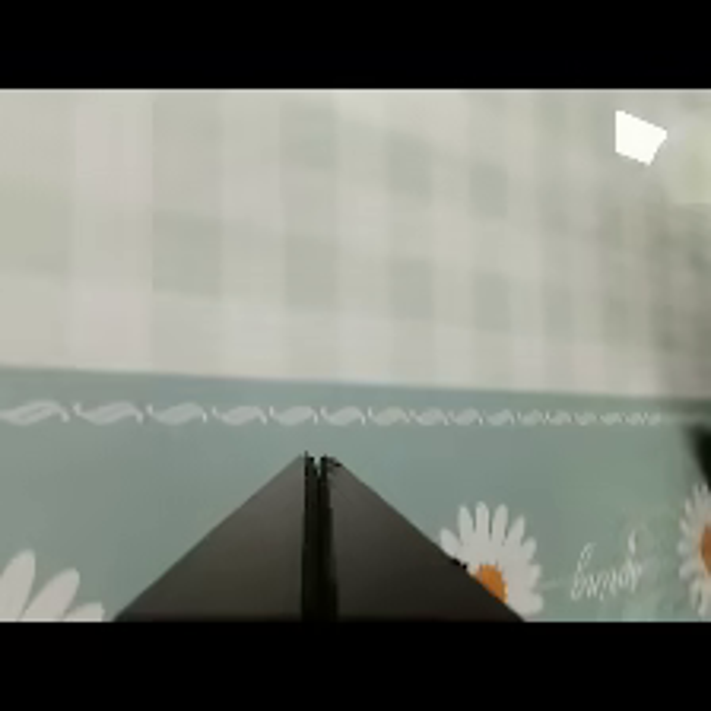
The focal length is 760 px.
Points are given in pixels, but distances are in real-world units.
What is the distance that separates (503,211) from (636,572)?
0.305m

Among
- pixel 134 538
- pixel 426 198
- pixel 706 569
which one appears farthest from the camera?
pixel 706 569

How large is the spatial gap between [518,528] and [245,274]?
26.2cm

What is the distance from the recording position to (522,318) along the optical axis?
1.769ft

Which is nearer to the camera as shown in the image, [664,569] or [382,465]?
[382,465]

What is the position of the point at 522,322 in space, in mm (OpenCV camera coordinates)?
(135, -32, 539)

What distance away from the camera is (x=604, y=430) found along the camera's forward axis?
0.593 m

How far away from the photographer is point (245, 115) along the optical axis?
0.406 meters

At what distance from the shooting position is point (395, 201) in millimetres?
470

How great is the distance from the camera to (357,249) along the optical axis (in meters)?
0.447

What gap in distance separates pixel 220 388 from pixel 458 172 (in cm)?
23.6

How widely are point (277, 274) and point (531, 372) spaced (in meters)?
0.222

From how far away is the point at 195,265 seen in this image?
1.245ft

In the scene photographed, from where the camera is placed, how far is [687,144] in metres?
0.717

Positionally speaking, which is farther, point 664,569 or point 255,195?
point 664,569

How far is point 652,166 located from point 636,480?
0.910 ft

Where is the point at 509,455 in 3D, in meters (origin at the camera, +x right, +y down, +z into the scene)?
(0.121, 0.060, 0.518)

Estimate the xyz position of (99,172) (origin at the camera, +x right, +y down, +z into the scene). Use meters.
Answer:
(-0.107, -0.090, 0.352)

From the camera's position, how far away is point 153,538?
35.3cm

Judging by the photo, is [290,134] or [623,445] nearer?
[290,134]

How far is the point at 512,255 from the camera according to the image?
53.8 cm

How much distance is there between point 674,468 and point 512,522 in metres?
0.223

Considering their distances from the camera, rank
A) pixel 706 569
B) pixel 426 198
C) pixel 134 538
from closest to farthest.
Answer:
pixel 134 538, pixel 426 198, pixel 706 569
